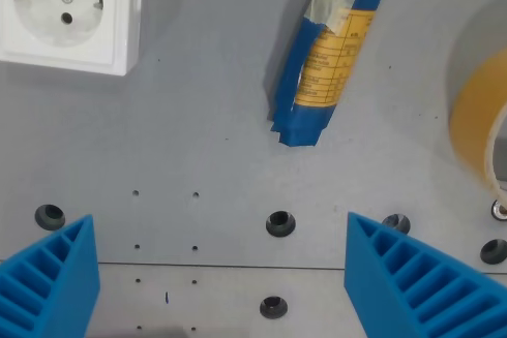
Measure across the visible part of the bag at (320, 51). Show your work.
Actual size: about 3.3 cm
Edges: (294, 40), (353, 65)
Apparent size = sqrt((353 - 294)^2 + (65 - 40)^2) = 64 px
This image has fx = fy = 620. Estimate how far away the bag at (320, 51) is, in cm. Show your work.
Distance = focal length * actual size / apparent size = 620 * 3.3 / 64 = 32.0 cm
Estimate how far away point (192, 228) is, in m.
0.384
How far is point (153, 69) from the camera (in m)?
0.341
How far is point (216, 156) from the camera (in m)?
0.364
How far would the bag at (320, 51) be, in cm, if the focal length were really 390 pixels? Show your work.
Distance = focal length * actual size / apparent size = 390 * 3.3 / 64 = 20.1 cm
